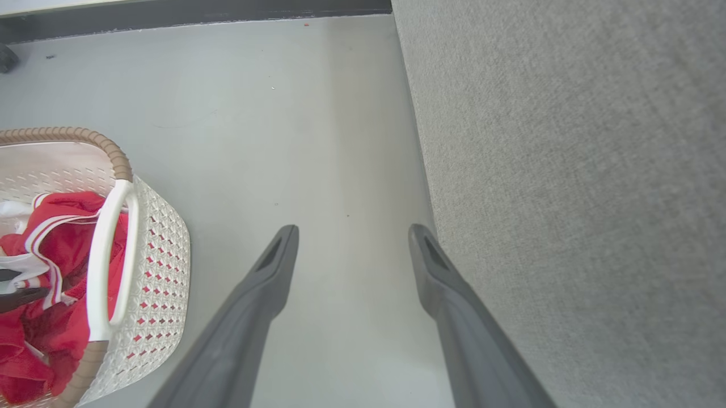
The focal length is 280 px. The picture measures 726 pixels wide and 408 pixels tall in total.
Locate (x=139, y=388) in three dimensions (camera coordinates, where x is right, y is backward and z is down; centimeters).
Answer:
(-24.1, -27.8, 17.4)

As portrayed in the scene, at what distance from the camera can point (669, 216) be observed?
0.07 m

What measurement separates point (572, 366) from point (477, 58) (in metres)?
0.16

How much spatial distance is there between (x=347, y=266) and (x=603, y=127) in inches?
10.85

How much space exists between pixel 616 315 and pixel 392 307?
0.24m

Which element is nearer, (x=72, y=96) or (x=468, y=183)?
(x=468, y=183)

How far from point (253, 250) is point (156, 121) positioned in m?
0.25

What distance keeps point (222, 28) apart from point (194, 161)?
10.17 inches

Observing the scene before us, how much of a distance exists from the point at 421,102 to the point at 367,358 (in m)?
0.27

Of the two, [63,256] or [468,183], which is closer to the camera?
[468,183]

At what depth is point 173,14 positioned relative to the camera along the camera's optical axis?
1.415 ft

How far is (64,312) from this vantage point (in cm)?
25.9

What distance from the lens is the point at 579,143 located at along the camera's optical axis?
0.319 feet

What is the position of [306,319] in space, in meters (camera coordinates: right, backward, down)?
(-0.067, -0.312, 0.108)

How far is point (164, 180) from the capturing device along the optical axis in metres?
0.36

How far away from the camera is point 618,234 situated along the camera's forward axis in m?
0.09

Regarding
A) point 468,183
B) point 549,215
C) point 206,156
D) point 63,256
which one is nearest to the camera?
point 549,215

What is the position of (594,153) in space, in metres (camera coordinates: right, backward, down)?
(0.078, -0.092, -0.025)

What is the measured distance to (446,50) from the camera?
0.19 metres

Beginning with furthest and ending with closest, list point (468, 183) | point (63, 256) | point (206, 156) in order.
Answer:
point (206, 156), point (63, 256), point (468, 183)

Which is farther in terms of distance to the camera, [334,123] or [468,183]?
[334,123]

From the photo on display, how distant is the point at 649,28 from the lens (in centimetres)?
7.7

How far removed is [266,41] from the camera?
1.443 ft
